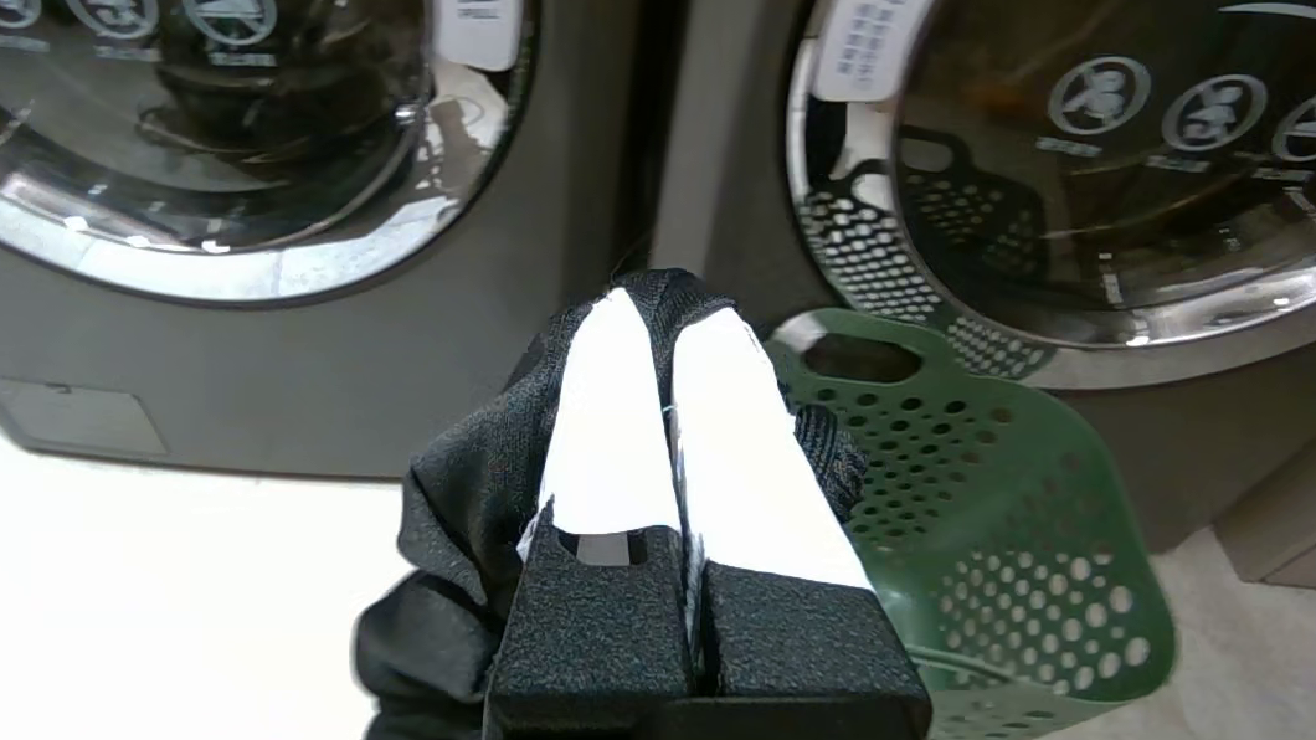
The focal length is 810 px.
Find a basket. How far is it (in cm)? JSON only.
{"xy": [985, 518], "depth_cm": 75.7}
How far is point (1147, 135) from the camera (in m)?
0.52
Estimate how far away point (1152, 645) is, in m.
0.55
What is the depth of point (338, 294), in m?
0.68
